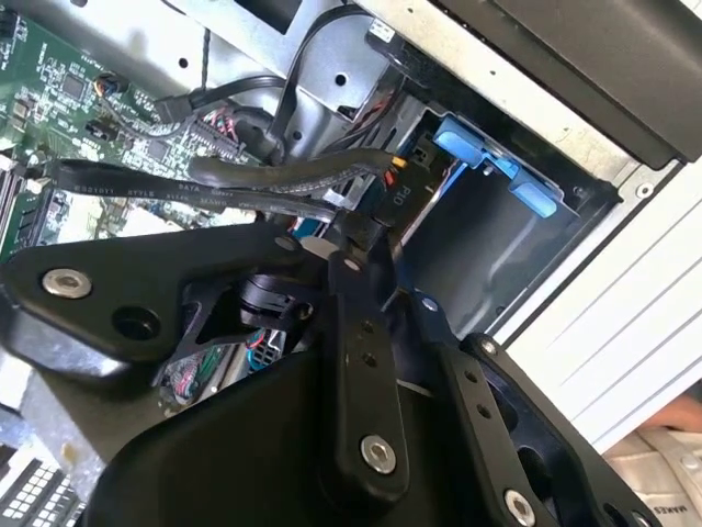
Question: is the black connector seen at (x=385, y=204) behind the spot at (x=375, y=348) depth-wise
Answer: Yep

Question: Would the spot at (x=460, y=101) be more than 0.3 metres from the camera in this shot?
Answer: Nope

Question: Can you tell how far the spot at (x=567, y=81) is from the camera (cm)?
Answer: 12.0 centimetres

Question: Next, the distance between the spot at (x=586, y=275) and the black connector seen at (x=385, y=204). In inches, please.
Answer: 10.1 inches

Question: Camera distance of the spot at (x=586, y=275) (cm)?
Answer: 33.5 centimetres

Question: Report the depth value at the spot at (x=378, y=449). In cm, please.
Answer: 6.5 centimetres

